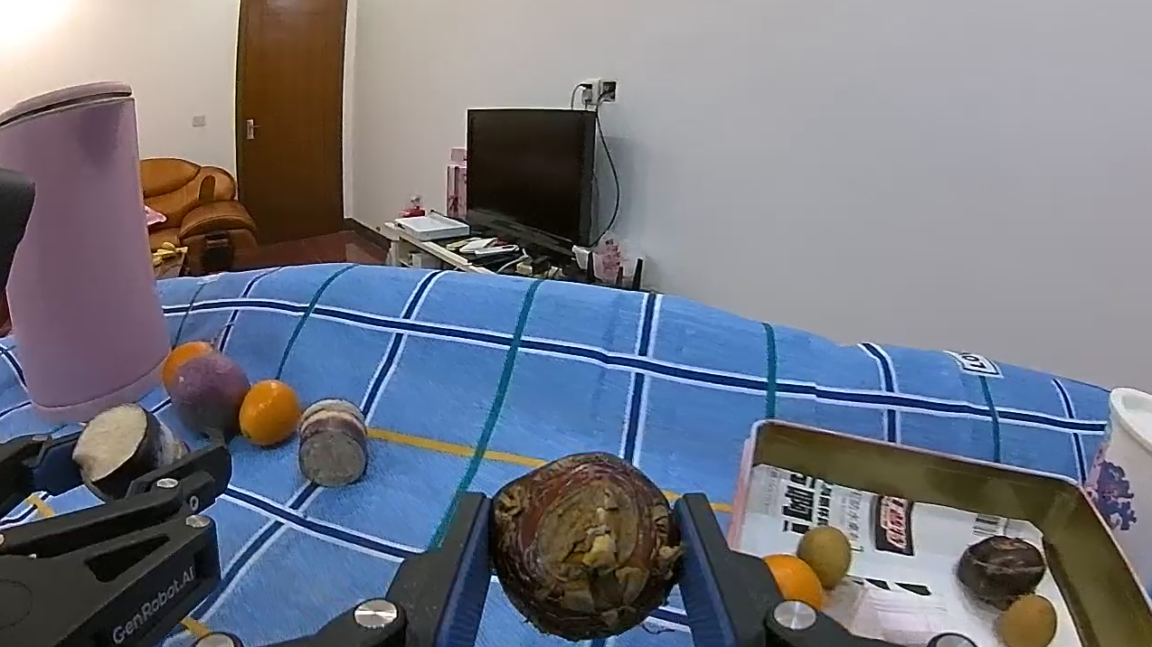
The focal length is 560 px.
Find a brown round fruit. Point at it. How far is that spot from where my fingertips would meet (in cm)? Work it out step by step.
Where the fingertips would meet: pixel (583, 518), depth ≈ 12.9 cm
Brown round fruit: pixel (585, 548), depth ≈ 10.0 cm
Forward = object depth − fingertip depth = 10.0 − 12.9 = -2.9 cm
Right of the fingertips ≈ 0.0 cm
Down from the fingertips ≈ -0.3 cm
Straight-line distance = √(forward² + right² + down²) = √((-2.9)² + 0.0² + (-0.3)²) = 2.9 cm
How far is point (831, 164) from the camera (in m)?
1.179
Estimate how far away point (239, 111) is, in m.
3.333
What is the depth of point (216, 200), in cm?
297.3
